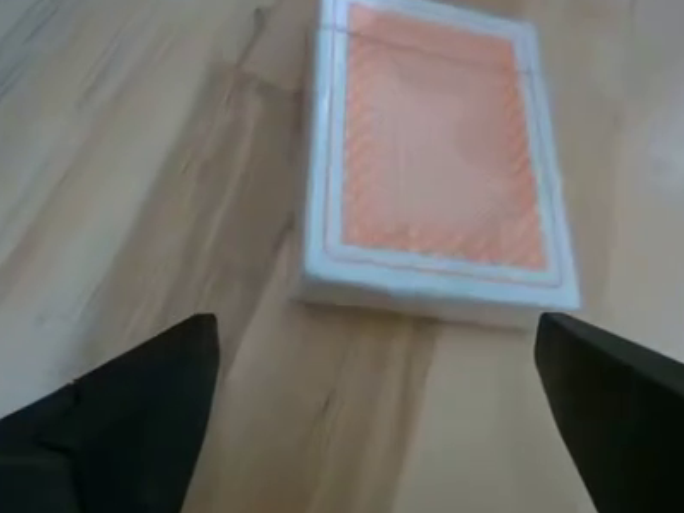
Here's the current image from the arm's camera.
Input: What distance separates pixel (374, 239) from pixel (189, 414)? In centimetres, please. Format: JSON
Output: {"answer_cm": 5}
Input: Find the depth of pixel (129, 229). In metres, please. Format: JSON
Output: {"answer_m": 0.13}
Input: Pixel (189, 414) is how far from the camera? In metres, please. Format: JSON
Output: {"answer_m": 0.09}
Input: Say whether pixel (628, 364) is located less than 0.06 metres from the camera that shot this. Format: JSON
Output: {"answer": false}
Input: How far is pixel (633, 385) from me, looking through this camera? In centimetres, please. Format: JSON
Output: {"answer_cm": 8}
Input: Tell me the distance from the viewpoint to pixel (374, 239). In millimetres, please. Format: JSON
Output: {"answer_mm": 121}
